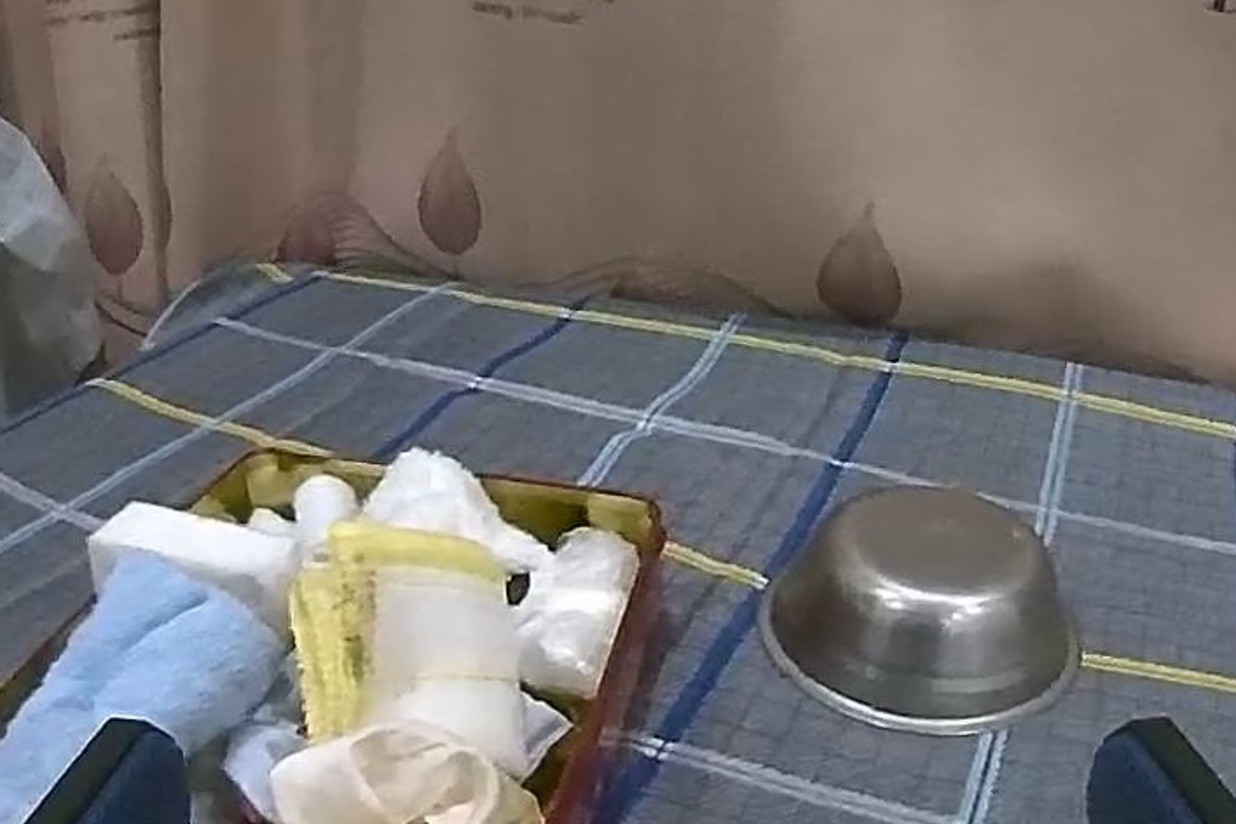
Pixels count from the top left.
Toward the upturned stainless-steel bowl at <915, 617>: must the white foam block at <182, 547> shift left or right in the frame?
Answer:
right
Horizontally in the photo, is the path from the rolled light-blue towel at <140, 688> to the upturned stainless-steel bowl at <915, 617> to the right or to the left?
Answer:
right
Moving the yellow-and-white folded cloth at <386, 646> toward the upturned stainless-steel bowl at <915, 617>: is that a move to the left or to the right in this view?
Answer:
right
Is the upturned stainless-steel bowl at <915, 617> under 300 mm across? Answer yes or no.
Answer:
yes
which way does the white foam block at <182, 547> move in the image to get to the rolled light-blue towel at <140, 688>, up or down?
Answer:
down
